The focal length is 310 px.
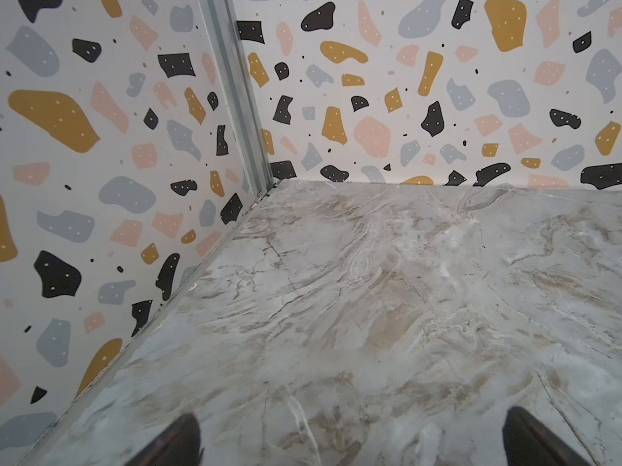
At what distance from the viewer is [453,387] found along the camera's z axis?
0.202 meters

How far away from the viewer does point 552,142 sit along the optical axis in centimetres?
39.6

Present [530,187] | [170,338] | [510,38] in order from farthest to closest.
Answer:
[530,187]
[510,38]
[170,338]

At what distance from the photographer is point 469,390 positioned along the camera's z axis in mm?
197

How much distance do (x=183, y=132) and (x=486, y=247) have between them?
1.282ft

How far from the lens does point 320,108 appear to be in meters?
0.486

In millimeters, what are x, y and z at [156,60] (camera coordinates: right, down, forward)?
(-170, -181, 386)

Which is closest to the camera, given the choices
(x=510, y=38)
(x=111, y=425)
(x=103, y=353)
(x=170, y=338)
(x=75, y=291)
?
(x=111, y=425)

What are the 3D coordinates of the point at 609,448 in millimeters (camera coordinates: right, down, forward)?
(177, 119, 153)

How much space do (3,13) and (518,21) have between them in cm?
48.5

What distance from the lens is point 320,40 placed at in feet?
1.444

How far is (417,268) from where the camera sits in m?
0.305

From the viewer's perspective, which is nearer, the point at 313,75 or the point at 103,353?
the point at 103,353

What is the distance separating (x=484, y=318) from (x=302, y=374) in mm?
158

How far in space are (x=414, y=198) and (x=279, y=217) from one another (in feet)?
0.623

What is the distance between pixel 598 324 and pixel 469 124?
0.973 ft

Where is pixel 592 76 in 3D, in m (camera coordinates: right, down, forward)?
(0.349, -0.181, 0.349)

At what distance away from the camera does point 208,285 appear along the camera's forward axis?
0.338 m

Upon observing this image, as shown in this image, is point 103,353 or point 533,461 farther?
point 103,353

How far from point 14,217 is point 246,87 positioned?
321mm

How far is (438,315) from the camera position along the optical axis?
253 millimetres

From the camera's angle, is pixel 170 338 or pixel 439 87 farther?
pixel 439 87

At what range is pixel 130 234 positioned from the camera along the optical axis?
1.186 feet
